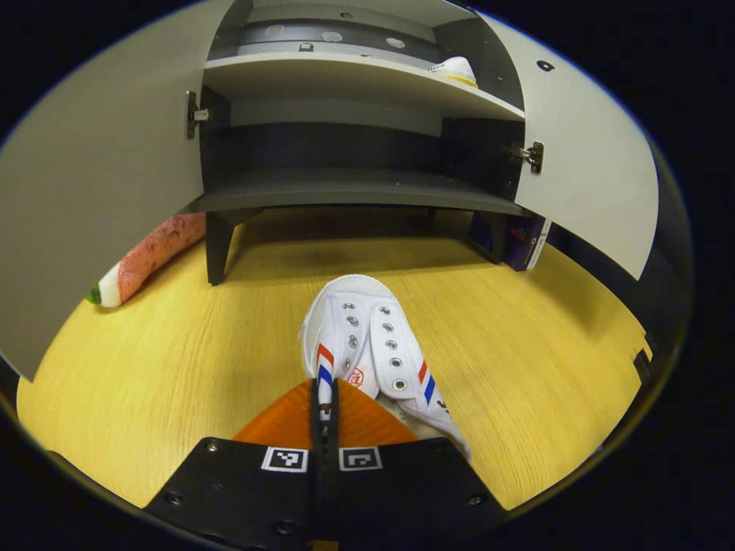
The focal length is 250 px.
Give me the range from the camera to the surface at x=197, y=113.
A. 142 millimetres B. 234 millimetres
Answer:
A.
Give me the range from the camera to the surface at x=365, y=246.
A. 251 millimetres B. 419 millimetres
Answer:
B.
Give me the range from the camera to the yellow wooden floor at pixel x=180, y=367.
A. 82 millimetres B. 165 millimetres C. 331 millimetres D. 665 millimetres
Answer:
B.
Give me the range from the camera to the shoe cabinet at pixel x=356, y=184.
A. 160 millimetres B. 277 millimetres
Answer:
B.
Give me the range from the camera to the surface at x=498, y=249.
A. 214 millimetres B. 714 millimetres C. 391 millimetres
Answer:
C.
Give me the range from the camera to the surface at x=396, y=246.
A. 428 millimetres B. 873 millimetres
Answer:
A.
